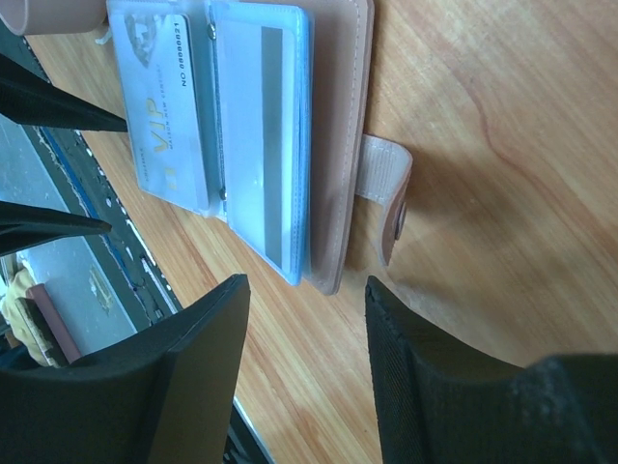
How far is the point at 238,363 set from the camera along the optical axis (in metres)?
0.131

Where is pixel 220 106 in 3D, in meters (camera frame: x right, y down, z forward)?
(-0.036, -0.052, 0.172)

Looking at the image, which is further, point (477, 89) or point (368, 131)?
point (368, 131)

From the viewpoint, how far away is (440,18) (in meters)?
0.107

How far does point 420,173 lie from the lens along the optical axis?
0.417ft

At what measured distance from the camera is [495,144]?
108 mm

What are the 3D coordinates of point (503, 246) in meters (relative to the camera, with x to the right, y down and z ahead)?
(0.055, 0.004, 0.116)

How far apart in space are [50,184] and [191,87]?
34.7 centimetres

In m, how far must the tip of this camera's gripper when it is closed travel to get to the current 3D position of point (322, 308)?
0.040

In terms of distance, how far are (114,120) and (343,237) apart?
0.541ft

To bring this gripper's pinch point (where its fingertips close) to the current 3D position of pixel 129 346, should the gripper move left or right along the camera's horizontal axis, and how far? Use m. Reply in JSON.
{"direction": "left", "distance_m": 0.034}

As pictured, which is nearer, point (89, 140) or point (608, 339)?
point (608, 339)

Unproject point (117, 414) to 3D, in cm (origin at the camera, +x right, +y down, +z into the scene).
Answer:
(-2.6, 2.4, 5.6)

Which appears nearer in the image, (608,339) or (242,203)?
(608,339)

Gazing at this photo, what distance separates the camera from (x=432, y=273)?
13.7 centimetres

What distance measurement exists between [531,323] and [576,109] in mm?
60

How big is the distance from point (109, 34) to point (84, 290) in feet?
1.165

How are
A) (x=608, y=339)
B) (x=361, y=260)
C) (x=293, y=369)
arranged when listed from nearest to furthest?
(x=608, y=339), (x=361, y=260), (x=293, y=369)

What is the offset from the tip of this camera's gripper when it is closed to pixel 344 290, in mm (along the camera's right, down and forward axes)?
(17, 5, 22)

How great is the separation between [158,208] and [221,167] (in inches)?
3.83

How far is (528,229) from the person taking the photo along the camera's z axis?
109mm

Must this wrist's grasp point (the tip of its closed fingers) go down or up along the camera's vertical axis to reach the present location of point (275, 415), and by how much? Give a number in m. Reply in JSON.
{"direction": "down", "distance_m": 0.094}

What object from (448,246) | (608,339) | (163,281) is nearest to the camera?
(608,339)

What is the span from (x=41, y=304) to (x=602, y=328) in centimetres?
77.1

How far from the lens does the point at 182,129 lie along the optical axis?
0.624ft

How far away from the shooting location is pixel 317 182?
0.150 m

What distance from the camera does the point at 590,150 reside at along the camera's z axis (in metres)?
0.093
